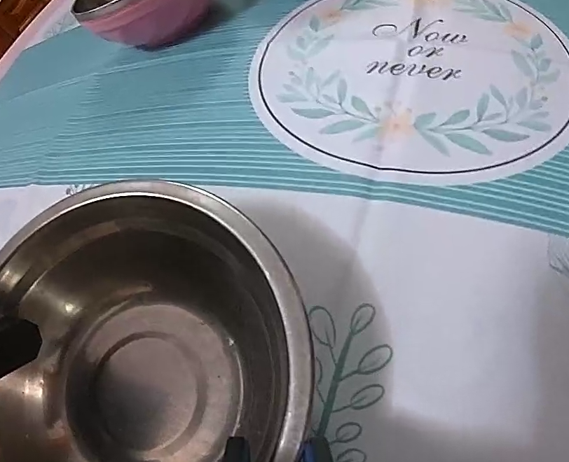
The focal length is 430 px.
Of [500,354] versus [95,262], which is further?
[95,262]

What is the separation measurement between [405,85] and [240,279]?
145mm

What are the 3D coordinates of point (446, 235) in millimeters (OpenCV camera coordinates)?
(68, 0, 173)

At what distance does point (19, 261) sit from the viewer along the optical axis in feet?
0.527

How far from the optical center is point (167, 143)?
0.832 ft

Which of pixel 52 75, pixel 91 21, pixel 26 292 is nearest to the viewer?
pixel 26 292

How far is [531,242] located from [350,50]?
0.515ft

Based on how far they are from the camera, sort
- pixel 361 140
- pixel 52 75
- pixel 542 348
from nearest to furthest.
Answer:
pixel 542 348
pixel 361 140
pixel 52 75

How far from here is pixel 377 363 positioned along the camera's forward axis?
0.155 m

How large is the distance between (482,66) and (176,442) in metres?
0.250

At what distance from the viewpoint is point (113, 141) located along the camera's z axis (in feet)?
0.904

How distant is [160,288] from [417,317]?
107 mm

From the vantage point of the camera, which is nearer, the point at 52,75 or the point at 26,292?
the point at 26,292

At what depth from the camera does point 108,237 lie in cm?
17.0

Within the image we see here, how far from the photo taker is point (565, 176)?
170 mm

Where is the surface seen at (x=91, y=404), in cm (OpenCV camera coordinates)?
(-8.8, 7.5, 16.7)

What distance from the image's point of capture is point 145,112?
11.00 inches

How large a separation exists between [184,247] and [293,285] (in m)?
0.054

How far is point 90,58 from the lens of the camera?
1.187ft

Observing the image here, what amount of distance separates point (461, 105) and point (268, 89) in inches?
4.34

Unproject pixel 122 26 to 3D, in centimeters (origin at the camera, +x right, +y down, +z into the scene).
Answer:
(-11.2, -15.6, 27.3)

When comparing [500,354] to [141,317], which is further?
[141,317]

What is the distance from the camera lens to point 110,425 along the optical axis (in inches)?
6.45
